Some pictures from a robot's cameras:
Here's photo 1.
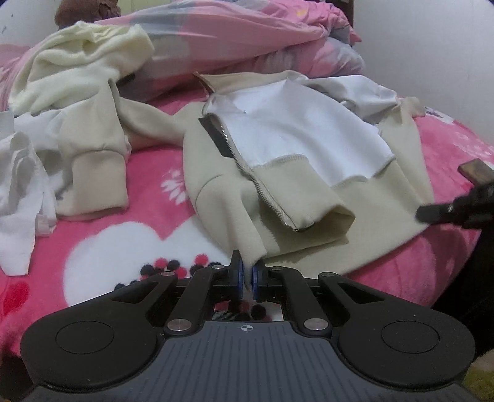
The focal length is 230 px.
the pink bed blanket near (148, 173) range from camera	278 mm
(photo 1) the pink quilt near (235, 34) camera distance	506 mm
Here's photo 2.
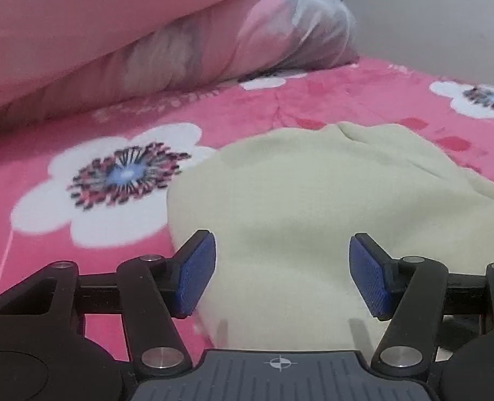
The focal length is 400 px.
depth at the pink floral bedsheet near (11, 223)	346 mm
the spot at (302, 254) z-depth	219 mm
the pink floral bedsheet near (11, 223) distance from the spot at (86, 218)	82 mm
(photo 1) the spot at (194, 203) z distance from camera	193 mm
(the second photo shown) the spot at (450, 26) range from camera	1374 mm
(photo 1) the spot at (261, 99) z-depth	469 mm
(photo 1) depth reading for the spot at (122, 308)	63 mm
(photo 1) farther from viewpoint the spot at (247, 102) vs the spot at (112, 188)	the spot at (247, 102)
